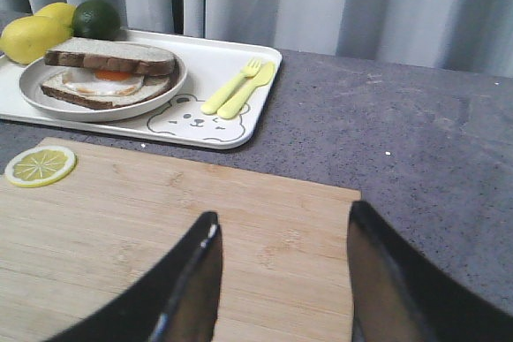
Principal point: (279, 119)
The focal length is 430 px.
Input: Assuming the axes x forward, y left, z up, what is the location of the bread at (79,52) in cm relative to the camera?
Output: 51.0, 23.3, 7.8
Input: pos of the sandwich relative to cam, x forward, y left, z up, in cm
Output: 53.2, 21.3, 5.5
